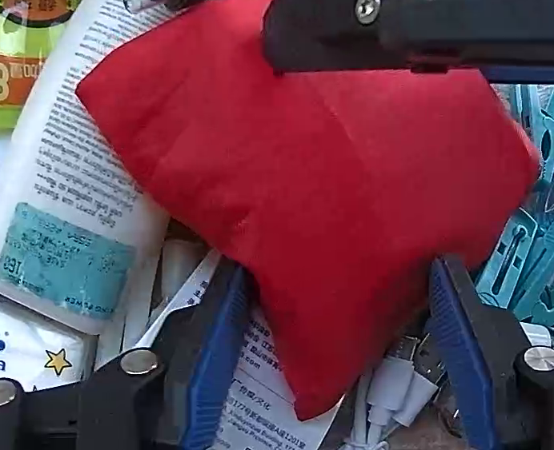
<question>Let me know the depth of the white bottle located at (94,123). [cm]</question>
<answer>10.5</answer>
<question>How far is the spot at (29,85) from where the picture was taken (cm)?</question>
<answer>11.9</answer>
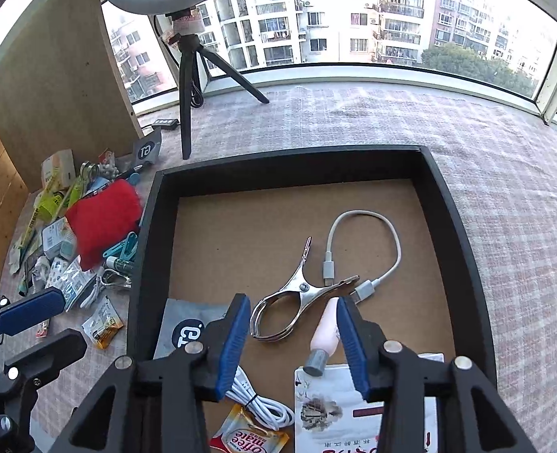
<question>Let me know the depth of the black tray located at (466,250). [cm]</question>
<answer>17.4</answer>
<question>How far is the spot at (270,102) from where the picture was taken (cm)?</question>
<answer>39.9</answer>
